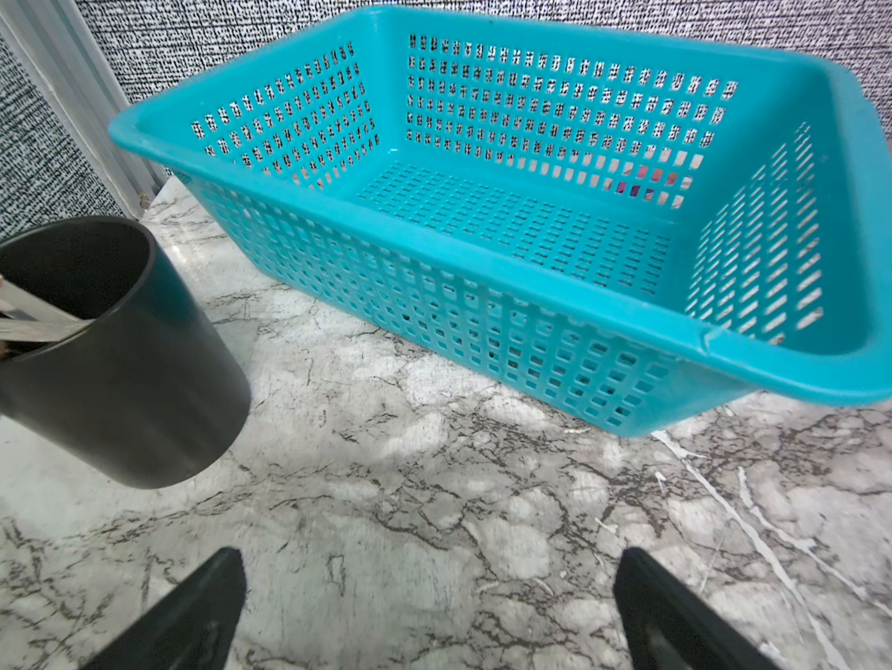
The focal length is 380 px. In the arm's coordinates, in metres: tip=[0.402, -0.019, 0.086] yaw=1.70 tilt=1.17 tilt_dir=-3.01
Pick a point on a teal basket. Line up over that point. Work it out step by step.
Teal basket: pixel (617, 215)
Spot straight below the gripper: (424, 612)
Error right in the image: about 0.160 m
Error up in the image: about 0.253 m
Image right, in the arm's axes = (cos(yaw), sin(yaw)) = (cos(1.70), sin(1.70)) = (-0.129, 0.992)
Image up, in the arm's axes = (-sin(yaw), cos(yaw)) = (-0.992, -0.129)
Move = error right * image right + error up * image up = 0.160 * (-0.129, 0.992) + 0.253 * (-0.992, -0.129) = (-0.272, 0.126) m
Goal = tip + move = (0.402, -0.019) + (-0.272, 0.126) = (0.130, 0.107) m
Length of the move = sqrt((-0.272)^2 + 0.126^2) = 0.300 m
Lined up before the move (within 0.02 m)? 0.300 >= 0.02, so no
